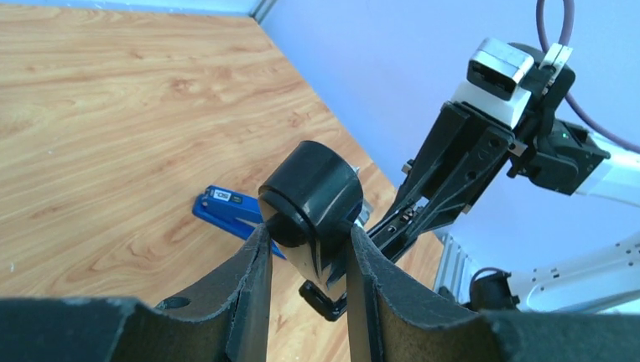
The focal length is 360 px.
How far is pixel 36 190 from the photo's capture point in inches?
12.97

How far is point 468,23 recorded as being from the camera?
2.417ft

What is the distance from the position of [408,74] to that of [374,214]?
1.089 feet

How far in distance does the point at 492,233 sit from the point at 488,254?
59 mm

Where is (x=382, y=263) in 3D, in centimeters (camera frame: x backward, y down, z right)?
(-10.2, 2.3, 1.7)

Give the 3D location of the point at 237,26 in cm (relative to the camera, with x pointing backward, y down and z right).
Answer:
(-78.6, -33.4, -17.8)

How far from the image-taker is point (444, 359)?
46 mm

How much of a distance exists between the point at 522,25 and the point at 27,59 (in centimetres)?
79.3

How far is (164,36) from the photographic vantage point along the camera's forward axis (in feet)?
1.948

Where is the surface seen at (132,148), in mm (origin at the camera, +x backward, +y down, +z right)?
(-429, -39, -224)

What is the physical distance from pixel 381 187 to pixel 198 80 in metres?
0.438

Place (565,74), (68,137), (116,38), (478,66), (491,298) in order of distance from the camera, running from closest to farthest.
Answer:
(478,66) → (565,74) → (68,137) → (116,38) → (491,298)

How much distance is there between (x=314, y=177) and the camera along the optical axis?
108mm

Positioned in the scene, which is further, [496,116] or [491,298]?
[491,298]

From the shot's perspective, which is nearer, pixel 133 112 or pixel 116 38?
pixel 133 112

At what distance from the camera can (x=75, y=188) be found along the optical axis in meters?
0.356

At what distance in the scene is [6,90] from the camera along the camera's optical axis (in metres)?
0.365

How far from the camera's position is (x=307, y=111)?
78.0 centimetres

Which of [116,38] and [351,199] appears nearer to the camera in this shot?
[351,199]

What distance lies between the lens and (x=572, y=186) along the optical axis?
1.275 ft

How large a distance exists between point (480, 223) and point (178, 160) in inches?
28.02

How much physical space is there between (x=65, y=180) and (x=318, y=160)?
1.149 feet

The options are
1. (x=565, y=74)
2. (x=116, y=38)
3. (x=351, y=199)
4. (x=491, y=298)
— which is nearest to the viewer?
(x=351, y=199)
